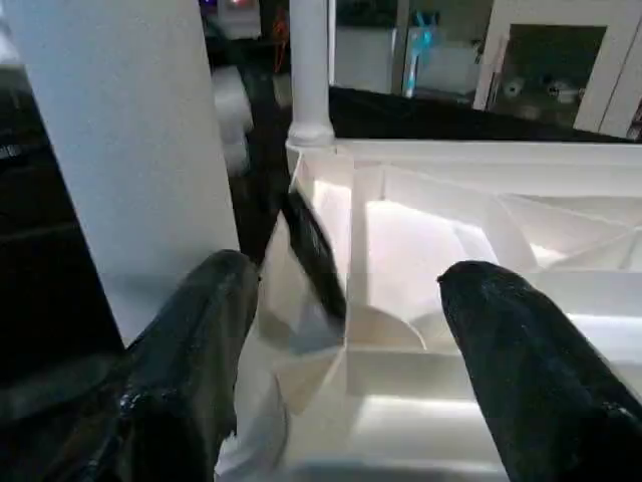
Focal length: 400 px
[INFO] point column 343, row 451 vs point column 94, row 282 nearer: point column 343, row 451
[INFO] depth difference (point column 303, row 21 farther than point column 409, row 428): 0.158 m
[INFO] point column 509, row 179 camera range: 0.420 m
